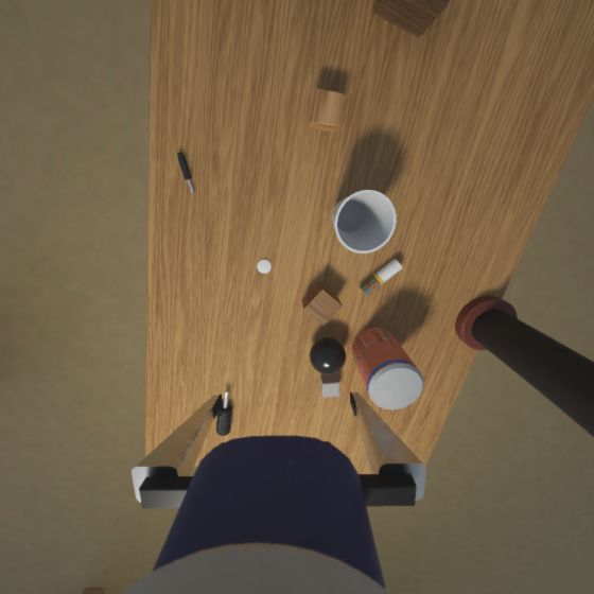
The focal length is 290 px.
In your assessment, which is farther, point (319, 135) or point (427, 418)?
point (427, 418)

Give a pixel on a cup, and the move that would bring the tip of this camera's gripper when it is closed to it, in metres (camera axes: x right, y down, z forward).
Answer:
(364, 221), offset (0.101, -0.162, 0.243)

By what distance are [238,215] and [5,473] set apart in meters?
2.202

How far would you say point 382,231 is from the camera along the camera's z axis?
1.151 ft

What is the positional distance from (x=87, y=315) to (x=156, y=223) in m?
1.170

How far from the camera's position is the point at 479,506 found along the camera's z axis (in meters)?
1.864

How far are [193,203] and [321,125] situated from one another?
0.192m

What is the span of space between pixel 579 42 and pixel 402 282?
0.348 meters

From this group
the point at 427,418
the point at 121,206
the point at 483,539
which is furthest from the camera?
the point at 483,539

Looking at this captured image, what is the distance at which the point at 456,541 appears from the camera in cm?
198.1

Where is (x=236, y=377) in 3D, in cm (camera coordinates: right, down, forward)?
(-10.3, 13.6, 49.1)

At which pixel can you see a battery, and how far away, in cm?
(381, 277), 42.2 cm

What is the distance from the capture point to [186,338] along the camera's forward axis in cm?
46.2

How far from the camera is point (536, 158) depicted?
392mm

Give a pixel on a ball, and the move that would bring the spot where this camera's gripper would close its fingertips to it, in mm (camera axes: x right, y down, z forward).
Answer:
(327, 355), offset (51, 30, 262)

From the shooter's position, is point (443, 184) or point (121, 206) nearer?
point (443, 184)

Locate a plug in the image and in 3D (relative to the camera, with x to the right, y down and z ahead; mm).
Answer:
(185, 170), at (-142, -161, 369)

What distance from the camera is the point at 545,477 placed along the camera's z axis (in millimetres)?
1798

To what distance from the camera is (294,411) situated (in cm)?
52.2

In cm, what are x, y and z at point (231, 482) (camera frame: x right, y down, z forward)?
(-1.8, 5.0, 7.8)

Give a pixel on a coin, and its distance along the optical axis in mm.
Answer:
(264,266), 425 mm

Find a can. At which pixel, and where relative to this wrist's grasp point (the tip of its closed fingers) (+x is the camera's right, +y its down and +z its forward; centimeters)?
[386,369], offset (12.1, 3.6, 20.7)

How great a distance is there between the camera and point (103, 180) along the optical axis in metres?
1.102
